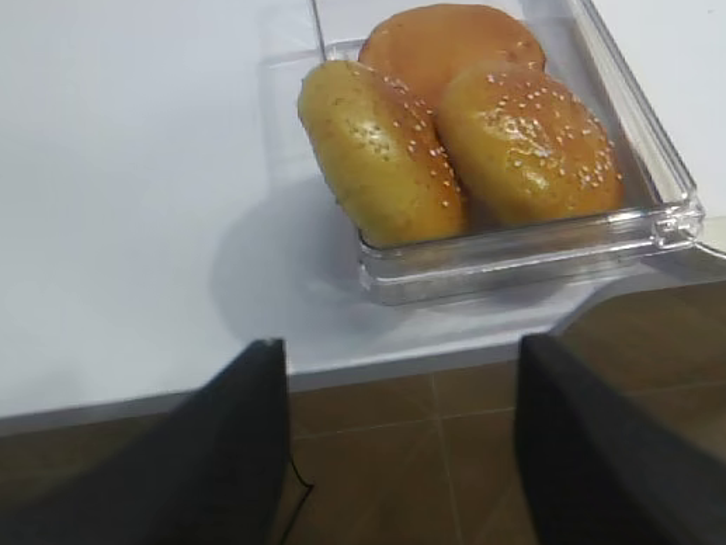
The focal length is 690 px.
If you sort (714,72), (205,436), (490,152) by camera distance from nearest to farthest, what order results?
(205,436), (490,152), (714,72)

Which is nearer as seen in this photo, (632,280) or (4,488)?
(632,280)

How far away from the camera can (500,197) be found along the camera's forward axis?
0.251 m

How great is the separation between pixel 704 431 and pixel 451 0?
34.78 inches

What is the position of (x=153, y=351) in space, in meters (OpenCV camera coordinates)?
(-0.085, 0.032, 0.286)

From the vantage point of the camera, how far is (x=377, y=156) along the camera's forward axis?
234 mm

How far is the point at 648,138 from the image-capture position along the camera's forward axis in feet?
0.916

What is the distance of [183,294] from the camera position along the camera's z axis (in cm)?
30.0

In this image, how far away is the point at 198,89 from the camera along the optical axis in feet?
1.217

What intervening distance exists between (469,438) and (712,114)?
2.640 ft

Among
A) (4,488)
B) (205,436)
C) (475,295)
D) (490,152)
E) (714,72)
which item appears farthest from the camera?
(4,488)

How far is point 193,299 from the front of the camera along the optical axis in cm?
29.8

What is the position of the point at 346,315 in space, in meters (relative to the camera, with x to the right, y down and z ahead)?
(-0.007, 0.018, 0.288)

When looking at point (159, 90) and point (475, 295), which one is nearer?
point (475, 295)

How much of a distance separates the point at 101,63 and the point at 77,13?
0.167 ft

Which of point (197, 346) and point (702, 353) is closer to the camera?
point (197, 346)

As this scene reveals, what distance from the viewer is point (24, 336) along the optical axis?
0.294m

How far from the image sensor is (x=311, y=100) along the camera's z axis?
24.2cm

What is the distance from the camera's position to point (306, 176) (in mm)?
334

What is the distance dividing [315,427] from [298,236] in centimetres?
82.8

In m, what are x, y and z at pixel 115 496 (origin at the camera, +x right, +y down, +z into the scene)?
(-0.024, 0.022, 0.071)

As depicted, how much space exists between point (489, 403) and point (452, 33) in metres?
0.853

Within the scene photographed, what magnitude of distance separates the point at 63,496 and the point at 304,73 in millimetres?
331
